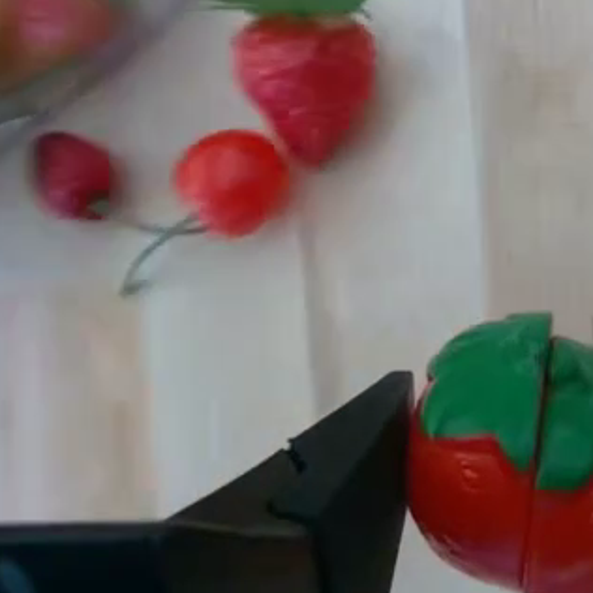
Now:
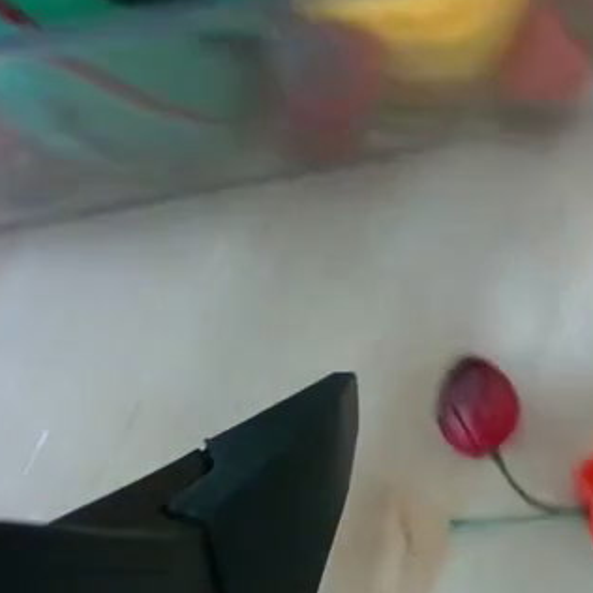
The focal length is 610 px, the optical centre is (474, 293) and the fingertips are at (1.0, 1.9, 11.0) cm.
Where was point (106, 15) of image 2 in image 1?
out of view
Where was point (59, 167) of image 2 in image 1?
out of view
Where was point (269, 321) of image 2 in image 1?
out of view
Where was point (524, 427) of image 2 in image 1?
[138, 178]
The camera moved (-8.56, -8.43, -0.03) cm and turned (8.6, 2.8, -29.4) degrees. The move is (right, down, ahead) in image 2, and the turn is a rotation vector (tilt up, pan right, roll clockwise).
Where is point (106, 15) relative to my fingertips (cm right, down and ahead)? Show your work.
In image 1: out of view, so can't triangulate
Depth ≈ 11.8 cm
Right of the camera = (x - centre x) × depth / focal length = (106 - 474) × 11.8 / 610 = -7.1 cm
Down from the camera = (y - centre y) × depth / focal length = (15 - 293) × 11.8 / 610 = -5.4 cm
Offset = (right, down, depth) - fingertips = (-7.1, -5.4, 11.8) - (1.0, 1.9, 11.0) = (-8.1, -7.3, 0.8) cm
Is that point where the fingertips would close? no
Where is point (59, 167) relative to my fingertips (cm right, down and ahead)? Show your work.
In image 1: out of view, so can't triangulate
Depth ≈ 14.2 cm
Right of the camera ≈ -9.8 cm
Down from the camera ≈ -3.0 cm
Offset = (right, down, depth) - fingertips = (-9.8, -3.0, 14.2) - (1.0, 1.9, 11.0) = (-10.8, -4.9, 3.2) cm
Is that point where the fingertips would close? no
